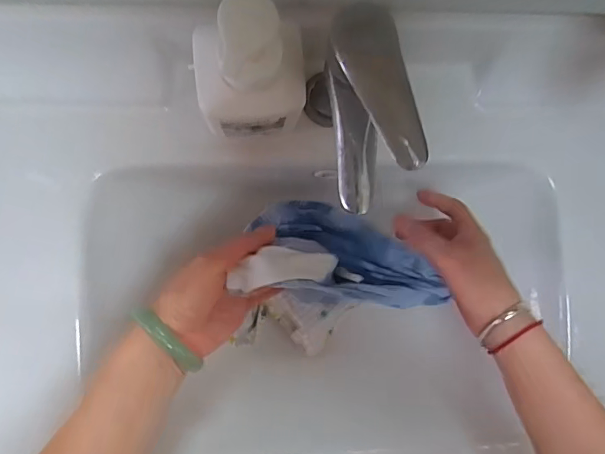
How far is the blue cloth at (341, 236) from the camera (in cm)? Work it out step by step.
Endpoints: (246, 229), (449, 297)
Physical span ≈ 19.8 cm
Span in pixels = √((449 − 246)² + (297 − 229)²) = 214 px
Focal length ≈ 450 px
Distance = focal length × physical span ÷ span in pixels = 450 × 19.8 ÷ 214 = 41.6 cm
